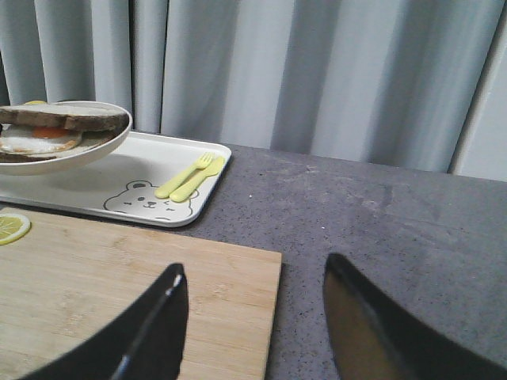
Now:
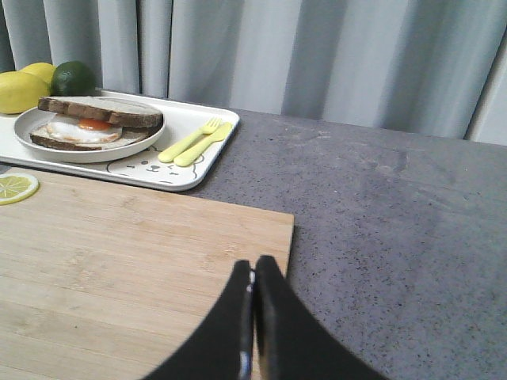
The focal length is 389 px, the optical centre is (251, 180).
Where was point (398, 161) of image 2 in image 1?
[384, 196]
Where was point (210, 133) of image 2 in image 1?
[203, 168]
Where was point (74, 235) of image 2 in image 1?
[64, 277]
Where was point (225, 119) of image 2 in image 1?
[218, 154]
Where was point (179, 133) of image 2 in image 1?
[174, 168]
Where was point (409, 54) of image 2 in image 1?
[392, 92]
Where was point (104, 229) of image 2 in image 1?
[94, 270]
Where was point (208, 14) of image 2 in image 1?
[200, 54]
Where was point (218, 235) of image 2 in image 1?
[207, 275]
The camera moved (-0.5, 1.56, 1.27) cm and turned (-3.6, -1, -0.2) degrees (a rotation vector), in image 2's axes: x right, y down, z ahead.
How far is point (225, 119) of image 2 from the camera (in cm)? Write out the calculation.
In image 1: (218, 154)
Lens distortion: small
Without the rotation = (218, 154) rotated by (3.6, 1, 0.2) degrees = (225, 129)
Parallax in y = 129 - 119 = 10 px
Pixels from centre = 129 - 180 = -51 px
Depth = (focal length · move down - pixels from centre · move ahead) / parallax = (389 · 1.56 - (-51) · 1.27) / 10 = (606.84 - (-64.77)) / 10 = 671.61 / 10 = 67.2 cm
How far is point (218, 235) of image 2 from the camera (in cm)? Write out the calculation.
In image 1: (207, 275)
Lens distortion: small
Without the rotation = (207, 275) rotated by (3.6, 1, 0.2) degrees = (214, 249)
Parallax in y = 249 - 235 = 14 px
Pixels from centre = 249 - 180 = 69 px
Depth = (focal length · move down - pixels from centre · move ahead) / parallax = (389 · 1.56 - 69 · 1.27) / 14 = (606.84 - 87.63) / 14 = 519.21 / 14 = 37.1 cm
